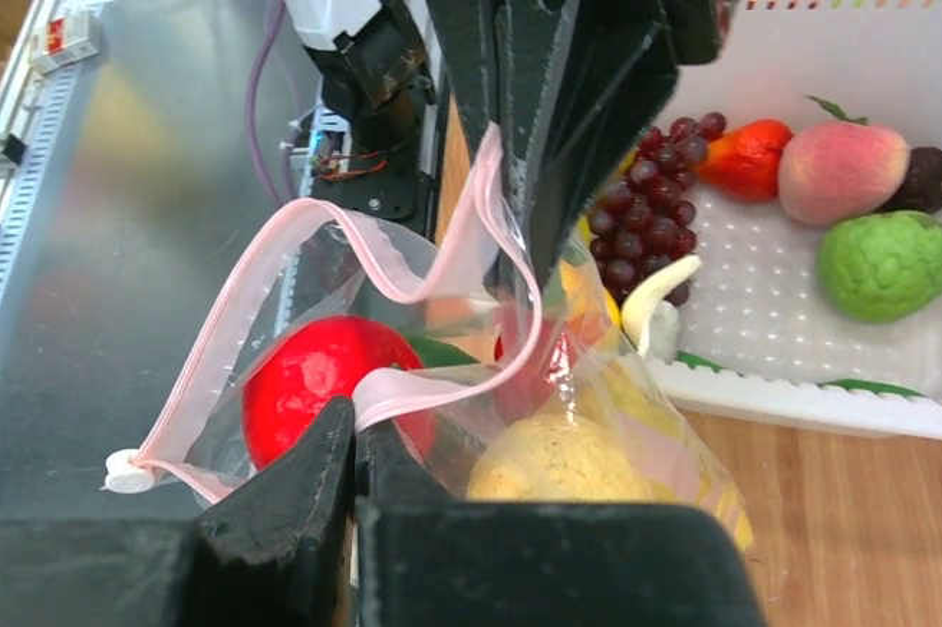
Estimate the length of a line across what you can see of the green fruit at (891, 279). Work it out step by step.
Real size ≈ 6.9 cm
Edges: (882, 214), (897, 319)
Apparent size = √((897 - 882)² + (319 - 214)²) = 106 px
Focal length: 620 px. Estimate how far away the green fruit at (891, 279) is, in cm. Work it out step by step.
Depth = focal length × real size / apparent size = 620 × 6.9 / 106 = 40.4 cm
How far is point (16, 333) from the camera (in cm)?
64.3
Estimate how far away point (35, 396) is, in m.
0.61
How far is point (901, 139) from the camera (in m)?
0.40
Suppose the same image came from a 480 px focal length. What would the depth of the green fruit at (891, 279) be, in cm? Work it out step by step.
Depth = focal length × real size / apparent size = 480 × 6.9 / 106 = 31.2 cm
